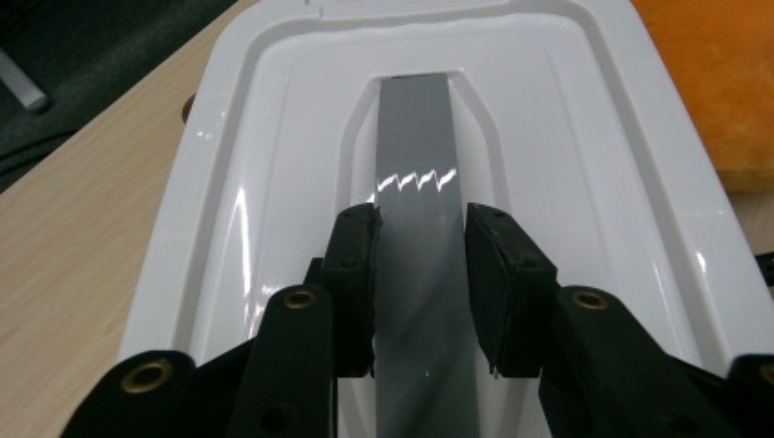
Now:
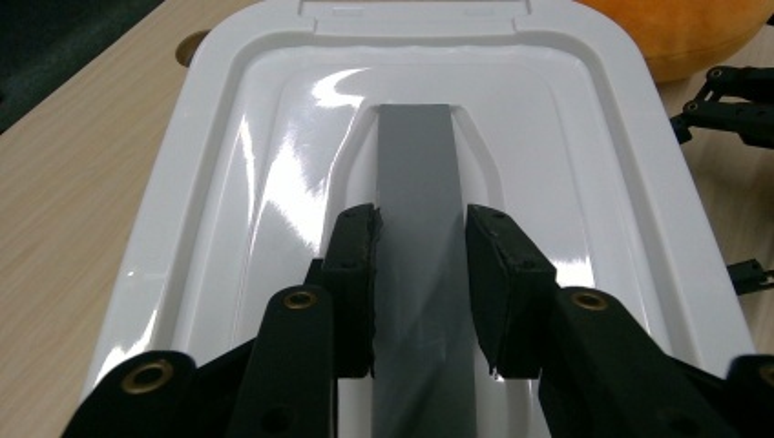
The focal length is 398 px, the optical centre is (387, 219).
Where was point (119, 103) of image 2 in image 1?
[119, 165]
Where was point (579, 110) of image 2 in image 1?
[640, 289]
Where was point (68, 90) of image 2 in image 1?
[71, 147]
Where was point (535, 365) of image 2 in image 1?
on the gripper
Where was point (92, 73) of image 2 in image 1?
[96, 129]
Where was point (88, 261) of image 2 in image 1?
[63, 357]
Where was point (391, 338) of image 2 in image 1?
moved
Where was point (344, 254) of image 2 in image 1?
on the gripper
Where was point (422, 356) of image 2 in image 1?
moved
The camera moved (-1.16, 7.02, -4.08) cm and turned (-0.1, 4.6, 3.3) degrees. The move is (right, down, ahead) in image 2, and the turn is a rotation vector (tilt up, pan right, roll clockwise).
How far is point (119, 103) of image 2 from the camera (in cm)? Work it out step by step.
Same point in image 1: (119, 165)
Lens distortion: small
Without the rotation = (119, 165) rotated by (0.1, -4.6, -3.3) degrees = (67, 178)
Shift in y = 178 - 103 = 75 px
Pixels from centre = 178 - 219 = -41 px
Depth = (focal length · move down - pixels from centre · move ahead) / shift = (398 · 7.02 - (-41) · (-4.08)) / 75 = (2793.96 - 167.28) / 75 = 2626.68 / 75 = 35.0 cm
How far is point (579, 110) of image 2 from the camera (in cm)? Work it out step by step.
Same point in image 1: (640, 289)
Lens distortion: small
Without the rotation = (640, 289) rotated by (0.1, -4.6, -3.3) degrees = (601, 272)
Shift in y = 272 - 110 = 162 px
Pixels from centre = 272 - 219 = 53 px
Depth = (focal length · move down - pixels from centre · move ahead) / shift = (398 · 7.02 - 53 · (-4.08)) / 162 = (2793.96 - (-216.24)) / 162 = 3010.2 / 162 = 18.6 cm
